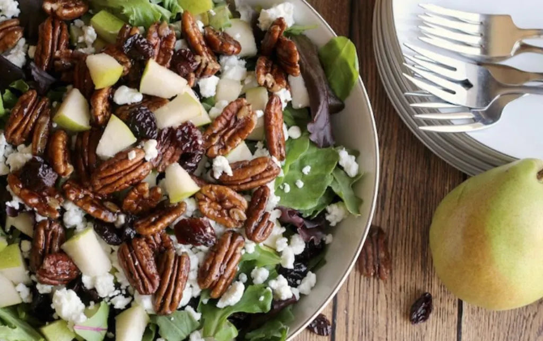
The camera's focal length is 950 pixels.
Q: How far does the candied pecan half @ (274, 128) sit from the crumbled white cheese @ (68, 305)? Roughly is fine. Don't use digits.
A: thirteen centimetres
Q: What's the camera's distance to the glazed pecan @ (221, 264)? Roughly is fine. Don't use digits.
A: forty-five centimetres
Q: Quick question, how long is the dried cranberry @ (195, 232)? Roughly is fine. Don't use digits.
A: two centimetres
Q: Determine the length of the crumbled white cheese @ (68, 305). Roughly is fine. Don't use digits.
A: two centimetres
